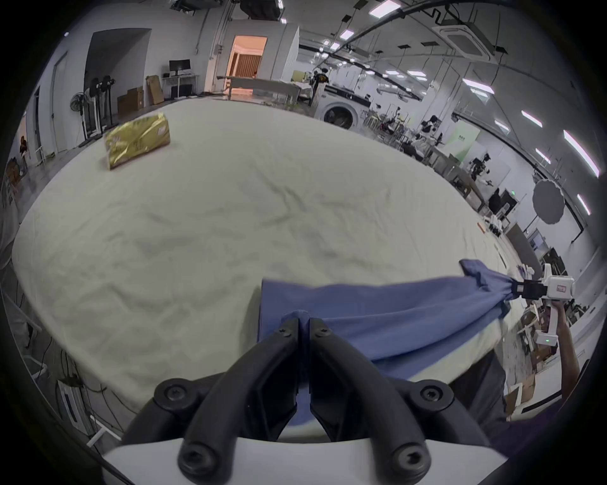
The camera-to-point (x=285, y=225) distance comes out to 246 mm.
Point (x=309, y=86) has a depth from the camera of 1410 mm.
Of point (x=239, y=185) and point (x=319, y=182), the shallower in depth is point (x=239, y=185).
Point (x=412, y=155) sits 4044 mm from the camera.
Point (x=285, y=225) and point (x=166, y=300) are 174 mm apart.
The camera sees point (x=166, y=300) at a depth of 134 mm.
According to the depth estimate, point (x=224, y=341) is 133 mm from the camera.
